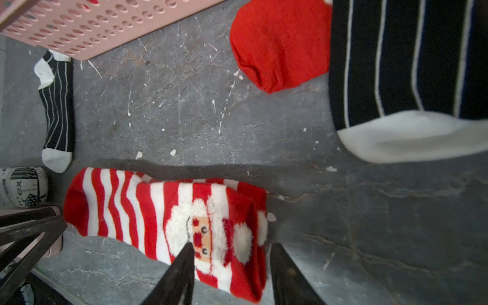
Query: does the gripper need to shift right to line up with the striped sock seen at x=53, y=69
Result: no
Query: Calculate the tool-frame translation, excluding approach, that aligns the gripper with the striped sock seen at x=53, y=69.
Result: left by 29.9 cm / up by 7.8 cm
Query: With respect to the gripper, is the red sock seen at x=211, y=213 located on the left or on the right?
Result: left
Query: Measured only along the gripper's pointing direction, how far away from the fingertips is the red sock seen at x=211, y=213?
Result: around 2.2 cm
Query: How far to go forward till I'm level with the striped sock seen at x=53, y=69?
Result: around 24.2 cm
